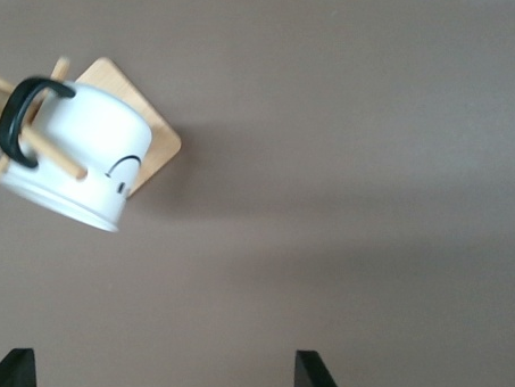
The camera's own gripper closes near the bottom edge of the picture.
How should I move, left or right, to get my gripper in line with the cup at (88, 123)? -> left
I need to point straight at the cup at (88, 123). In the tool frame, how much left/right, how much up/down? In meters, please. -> left by 0.063 meters and up by 0.107 meters
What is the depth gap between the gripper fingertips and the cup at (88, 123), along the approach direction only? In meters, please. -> approx. 0.149 meters
